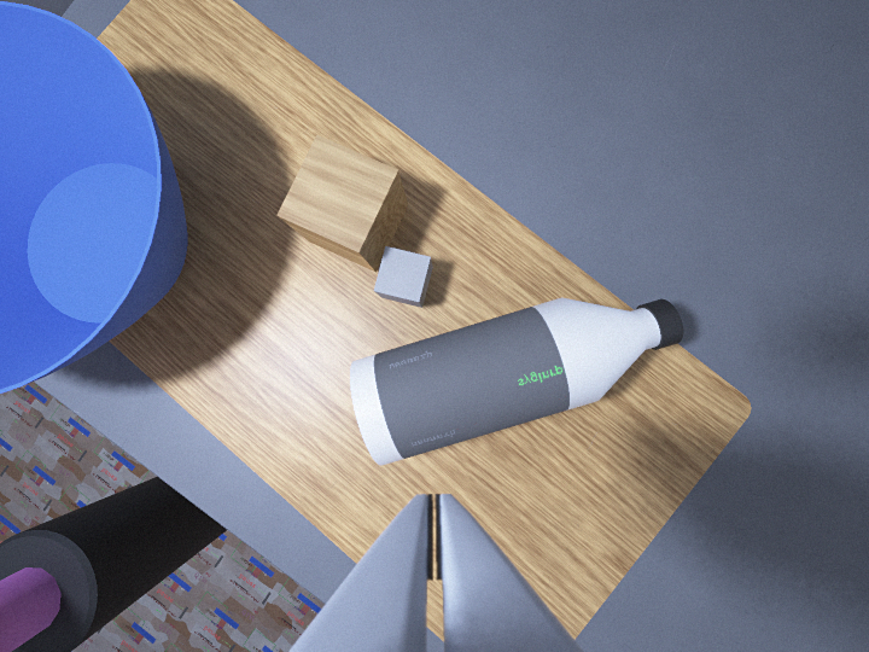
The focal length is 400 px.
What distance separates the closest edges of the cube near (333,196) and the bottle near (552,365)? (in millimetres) 61 millimeters
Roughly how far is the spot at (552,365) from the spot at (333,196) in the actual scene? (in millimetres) 165 millimeters
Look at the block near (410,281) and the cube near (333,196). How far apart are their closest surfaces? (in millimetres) 6 millimeters
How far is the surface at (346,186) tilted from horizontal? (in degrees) 0 deg
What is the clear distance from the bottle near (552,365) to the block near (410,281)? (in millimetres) 25 millimeters
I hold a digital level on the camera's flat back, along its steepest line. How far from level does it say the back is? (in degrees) 5 deg
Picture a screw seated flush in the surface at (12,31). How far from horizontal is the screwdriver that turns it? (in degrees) 22 deg
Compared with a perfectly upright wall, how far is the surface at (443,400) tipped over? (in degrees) 84 deg
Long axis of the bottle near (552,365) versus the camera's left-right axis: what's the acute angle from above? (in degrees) 17 deg
